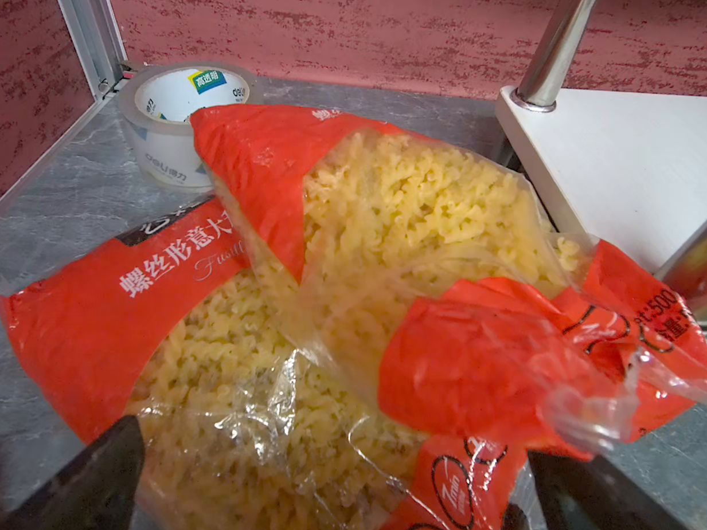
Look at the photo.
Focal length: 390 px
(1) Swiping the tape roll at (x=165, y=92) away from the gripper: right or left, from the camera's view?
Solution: left
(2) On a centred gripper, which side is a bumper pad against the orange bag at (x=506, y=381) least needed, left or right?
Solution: left
